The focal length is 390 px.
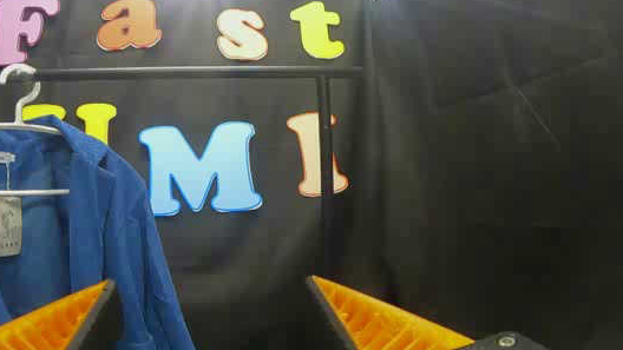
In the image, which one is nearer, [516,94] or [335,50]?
[516,94]

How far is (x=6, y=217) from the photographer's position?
348mm

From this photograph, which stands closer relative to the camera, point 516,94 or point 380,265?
point 516,94

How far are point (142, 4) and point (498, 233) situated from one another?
53.19 inches

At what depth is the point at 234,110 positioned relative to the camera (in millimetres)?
1119

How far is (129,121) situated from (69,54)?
329 millimetres

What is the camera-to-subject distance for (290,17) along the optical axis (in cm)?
125.4

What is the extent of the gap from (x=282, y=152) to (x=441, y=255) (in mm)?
606

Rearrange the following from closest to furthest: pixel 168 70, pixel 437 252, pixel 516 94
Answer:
pixel 168 70
pixel 516 94
pixel 437 252

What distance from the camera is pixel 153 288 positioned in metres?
0.51

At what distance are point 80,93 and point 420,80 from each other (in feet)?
3.50

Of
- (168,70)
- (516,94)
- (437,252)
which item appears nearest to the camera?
(168,70)

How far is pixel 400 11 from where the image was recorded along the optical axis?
3.991ft

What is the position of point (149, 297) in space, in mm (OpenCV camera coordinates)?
(-228, 220, 507)

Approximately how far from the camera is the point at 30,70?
355mm

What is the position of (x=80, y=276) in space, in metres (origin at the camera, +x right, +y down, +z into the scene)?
(-0.277, 0.160, 0.400)

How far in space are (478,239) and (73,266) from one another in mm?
941

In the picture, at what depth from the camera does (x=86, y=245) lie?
403 millimetres

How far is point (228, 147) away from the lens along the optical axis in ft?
3.59

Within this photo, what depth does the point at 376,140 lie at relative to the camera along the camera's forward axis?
1.28m

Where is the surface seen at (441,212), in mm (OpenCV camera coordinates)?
(390, 136, 1076)

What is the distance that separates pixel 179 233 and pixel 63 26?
84.8 cm
